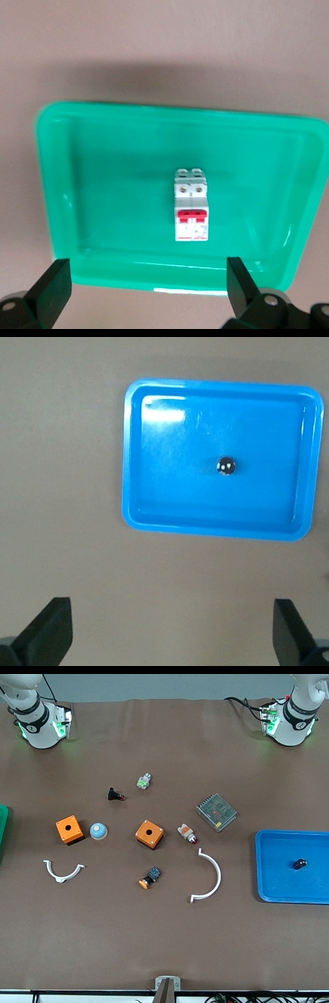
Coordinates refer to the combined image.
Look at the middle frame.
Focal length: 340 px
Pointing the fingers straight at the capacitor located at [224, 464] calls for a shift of 6.1 centimeters right and 6.6 centimeters up.
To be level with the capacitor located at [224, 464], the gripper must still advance 41.4 centimeters.
